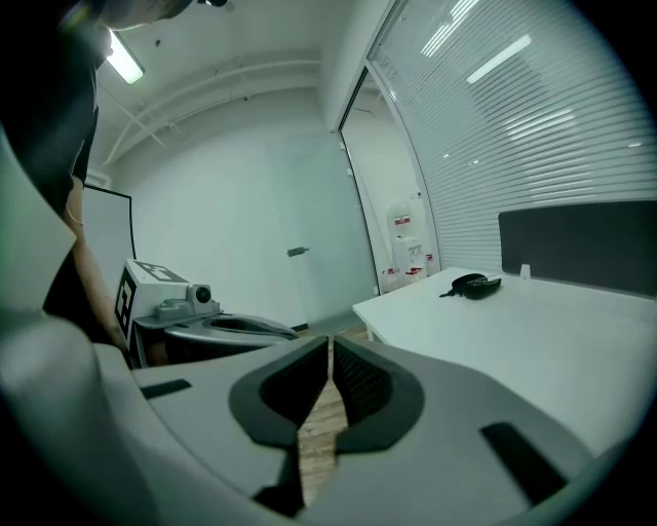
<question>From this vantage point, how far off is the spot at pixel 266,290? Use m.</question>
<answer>1.47 metres</answer>
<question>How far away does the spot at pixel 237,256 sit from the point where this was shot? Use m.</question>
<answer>1.40 metres</answer>
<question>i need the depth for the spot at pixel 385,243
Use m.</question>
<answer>1.88 metres</answer>
